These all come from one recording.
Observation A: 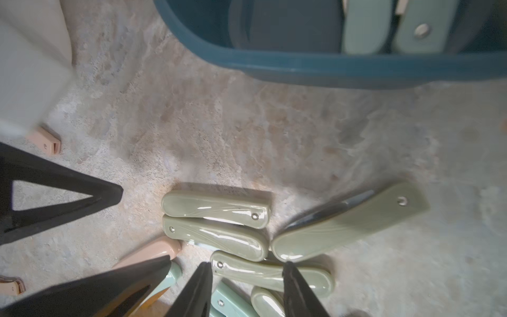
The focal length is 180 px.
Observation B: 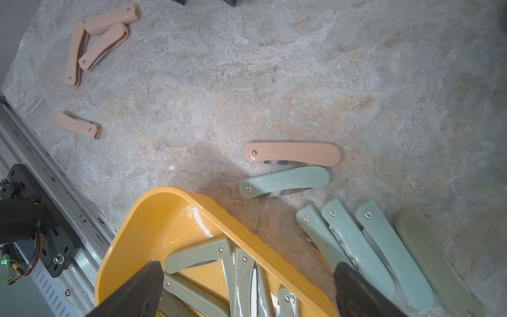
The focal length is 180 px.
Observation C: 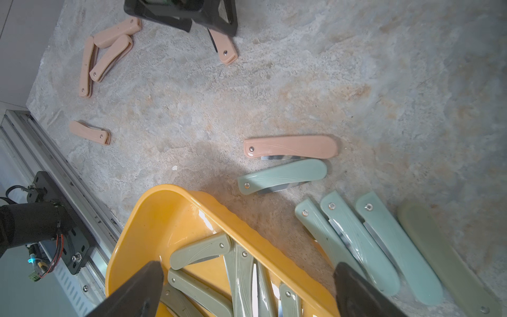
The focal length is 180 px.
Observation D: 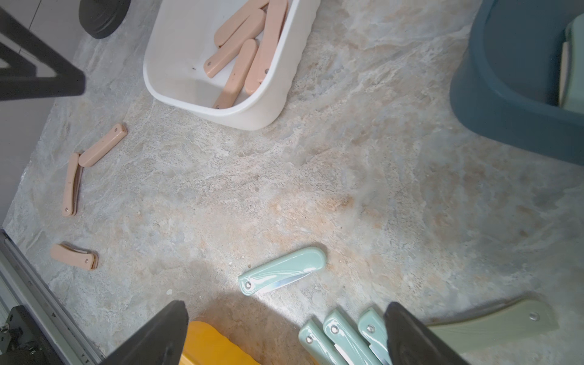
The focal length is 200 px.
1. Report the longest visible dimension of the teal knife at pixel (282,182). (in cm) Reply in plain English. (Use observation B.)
Maybe 9.9 cm.
